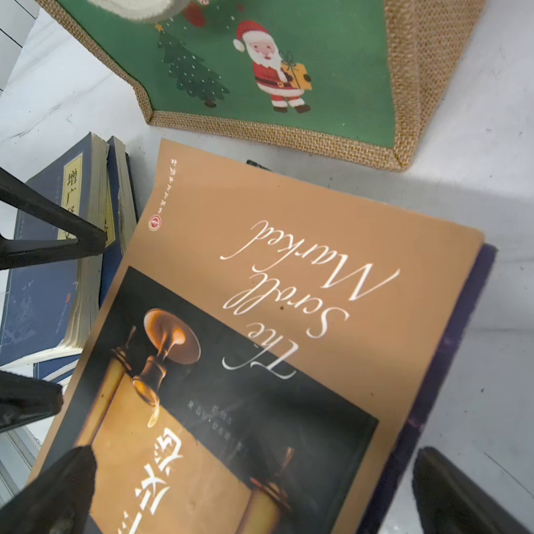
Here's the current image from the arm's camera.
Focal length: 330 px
(1) What distance is the canvas bag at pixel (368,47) from the robot's fingertips? Tell me briefly.
Solution: 16.8 centimetres away.
